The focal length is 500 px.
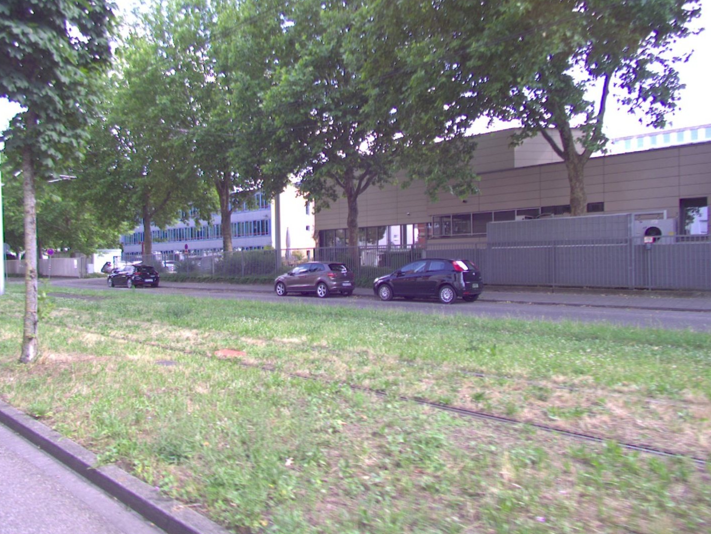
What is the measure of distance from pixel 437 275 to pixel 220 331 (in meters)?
8.59

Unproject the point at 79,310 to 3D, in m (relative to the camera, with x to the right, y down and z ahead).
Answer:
(-8.25, 1.28, 14.52)

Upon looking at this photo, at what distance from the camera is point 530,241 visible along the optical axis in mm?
19158

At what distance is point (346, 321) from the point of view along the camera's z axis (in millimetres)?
11541

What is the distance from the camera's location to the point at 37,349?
775cm

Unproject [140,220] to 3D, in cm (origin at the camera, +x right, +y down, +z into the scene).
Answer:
(-1984, -418, 4506)

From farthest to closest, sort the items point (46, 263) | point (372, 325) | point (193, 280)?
point (46, 263) → point (193, 280) → point (372, 325)

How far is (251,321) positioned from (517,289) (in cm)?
1183

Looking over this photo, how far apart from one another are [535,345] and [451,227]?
17.2 metres

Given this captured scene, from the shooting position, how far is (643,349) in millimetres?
7588

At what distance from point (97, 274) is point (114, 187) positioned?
1453cm

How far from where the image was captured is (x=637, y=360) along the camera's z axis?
6793 mm

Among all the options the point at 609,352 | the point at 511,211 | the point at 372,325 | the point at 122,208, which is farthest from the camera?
the point at 122,208

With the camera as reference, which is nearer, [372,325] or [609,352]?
[609,352]

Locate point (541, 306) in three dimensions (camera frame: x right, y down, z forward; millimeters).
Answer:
(5617, 1163, 15503)

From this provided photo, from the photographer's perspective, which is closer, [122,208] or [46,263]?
[122,208]

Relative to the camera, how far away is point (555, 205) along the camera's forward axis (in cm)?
2155

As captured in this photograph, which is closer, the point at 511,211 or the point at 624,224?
the point at 624,224

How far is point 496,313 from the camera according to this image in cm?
1371

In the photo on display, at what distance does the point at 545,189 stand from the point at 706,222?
6.38 metres

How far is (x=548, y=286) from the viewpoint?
1893 centimetres

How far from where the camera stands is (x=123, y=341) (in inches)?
344

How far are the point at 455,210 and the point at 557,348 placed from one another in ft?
57.1
